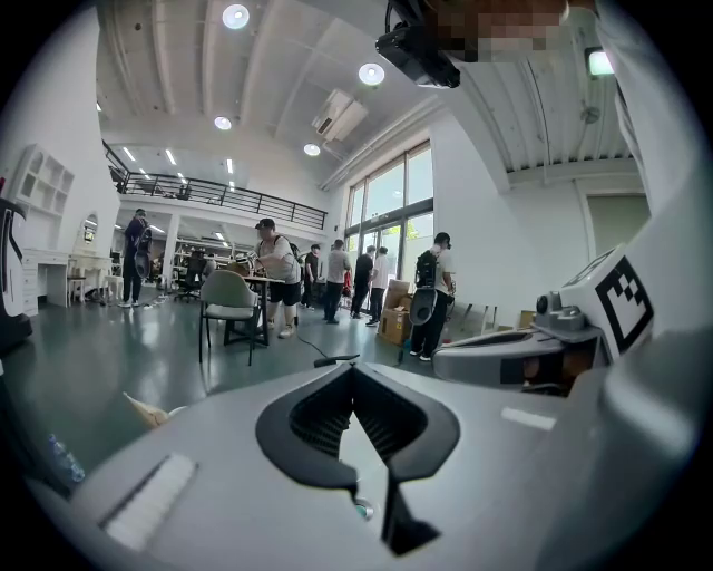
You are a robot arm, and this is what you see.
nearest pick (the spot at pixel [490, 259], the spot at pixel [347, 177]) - the spot at pixel [490, 259]
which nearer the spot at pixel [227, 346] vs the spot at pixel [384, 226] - the spot at pixel [227, 346]
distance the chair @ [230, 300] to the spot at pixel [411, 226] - 12.6 feet
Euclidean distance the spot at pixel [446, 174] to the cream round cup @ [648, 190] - not in view
